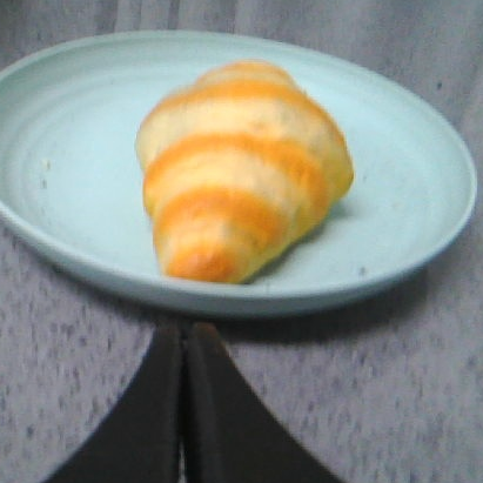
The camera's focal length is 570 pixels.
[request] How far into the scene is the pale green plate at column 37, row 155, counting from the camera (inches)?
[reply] The estimated depth of the pale green plate at column 37, row 155 from the camera is 10.0 inches.
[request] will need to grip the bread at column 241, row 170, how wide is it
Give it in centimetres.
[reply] The breadth of the bread at column 241, row 170 is about 7.7 centimetres.
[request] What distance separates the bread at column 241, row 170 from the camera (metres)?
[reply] From where the picture was taken, the bread at column 241, row 170 is about 0.193 metres away.
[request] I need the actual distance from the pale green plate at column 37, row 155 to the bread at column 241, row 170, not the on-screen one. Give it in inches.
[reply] Between the pale green plate at column 37, row 155 and the bread at column 241, row 170, the distance is 4.1 inches.
